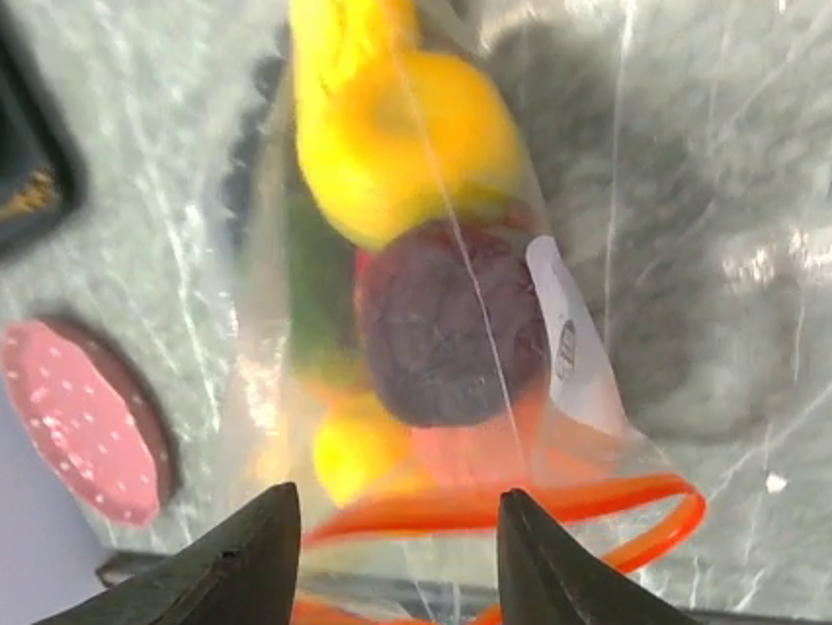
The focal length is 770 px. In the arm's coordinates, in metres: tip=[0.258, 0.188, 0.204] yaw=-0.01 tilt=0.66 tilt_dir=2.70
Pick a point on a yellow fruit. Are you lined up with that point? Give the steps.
Yellow fruit: at (416, 143)
Going straight down, the gripper lands at: (719, 207)
Offset right in the image ~ -0.078 m
Offset up in the image ~ 0.029 m
Image right, in the arm's axes = (cos(yaw), sin(yaw)) = (cos(-0.01), sin(-0.01)) = (1.000, -0.010)
Image up, in the arm's axes = (-sin(yaw), cos(yaw)) = (0.010, 1.000)
Move = offset right * image right + offset up * image up = -0.078 * (1.000, -0.010) + 0.029 * (0.010, 1.000) = (-0.078, 0.030) m
Goal = tip + move = (0.258, 0.188) + (-0.078, 0.030) = (0.180, 0.218) m
Distance to move = sqrt((-0.078)**2 + 0.030**2) = 0.084 m
Lined up (within 0.02 m)? 0.084 >= 0.02, so no
